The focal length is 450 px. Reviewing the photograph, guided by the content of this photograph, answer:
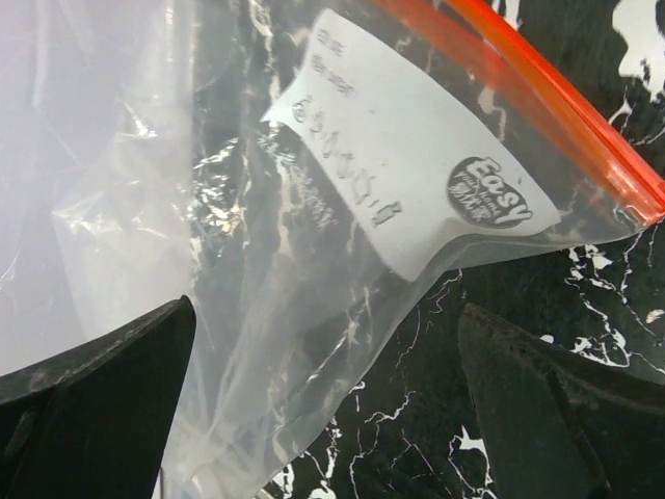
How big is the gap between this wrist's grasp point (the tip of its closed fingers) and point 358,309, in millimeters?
118

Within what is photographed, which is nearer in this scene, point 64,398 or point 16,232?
point 64,398

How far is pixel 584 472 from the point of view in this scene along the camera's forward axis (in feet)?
0.241

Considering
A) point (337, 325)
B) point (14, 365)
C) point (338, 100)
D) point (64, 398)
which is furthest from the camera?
point (14, 365)

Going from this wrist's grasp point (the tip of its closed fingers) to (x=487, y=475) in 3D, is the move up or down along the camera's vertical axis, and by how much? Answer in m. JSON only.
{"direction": "down", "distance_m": 0.099}

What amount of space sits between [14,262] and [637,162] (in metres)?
0.340

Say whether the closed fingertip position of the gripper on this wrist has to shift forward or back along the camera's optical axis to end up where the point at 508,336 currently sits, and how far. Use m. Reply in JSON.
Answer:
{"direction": "back", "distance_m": 0.041}

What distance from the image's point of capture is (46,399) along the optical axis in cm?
7.4

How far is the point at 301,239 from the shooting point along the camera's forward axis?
11.02 inches

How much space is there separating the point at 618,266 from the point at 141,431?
7.01 inches

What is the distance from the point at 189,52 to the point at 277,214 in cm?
12.8

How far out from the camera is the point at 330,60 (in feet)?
0.562

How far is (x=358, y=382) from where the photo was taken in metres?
0.277

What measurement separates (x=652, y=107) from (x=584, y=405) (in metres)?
0.136

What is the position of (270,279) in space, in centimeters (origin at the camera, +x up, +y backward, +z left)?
(-2.0, -30.5, 4.2)

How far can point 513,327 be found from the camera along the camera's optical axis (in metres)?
0.116

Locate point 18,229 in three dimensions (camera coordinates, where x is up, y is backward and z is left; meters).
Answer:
(0.013, -0.285, 0.202)

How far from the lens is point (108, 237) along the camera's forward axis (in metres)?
0.336

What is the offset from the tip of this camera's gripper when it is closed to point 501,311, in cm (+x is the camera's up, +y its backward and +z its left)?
(-0.9, -6.2, -8.2)

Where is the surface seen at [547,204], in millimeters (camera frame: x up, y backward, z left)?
(14, -134, -64)

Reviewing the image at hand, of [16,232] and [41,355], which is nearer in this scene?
[16,232]

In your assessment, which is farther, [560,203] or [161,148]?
[161,148]

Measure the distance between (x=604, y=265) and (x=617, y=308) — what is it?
18 mm

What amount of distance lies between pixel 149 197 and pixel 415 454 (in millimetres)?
263

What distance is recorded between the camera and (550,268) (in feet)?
0.633

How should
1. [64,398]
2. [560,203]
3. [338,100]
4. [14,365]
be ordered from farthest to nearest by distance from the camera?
[14,365], [338,100], [560,203], [64,398]

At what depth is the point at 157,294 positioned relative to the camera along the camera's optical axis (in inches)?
14.90
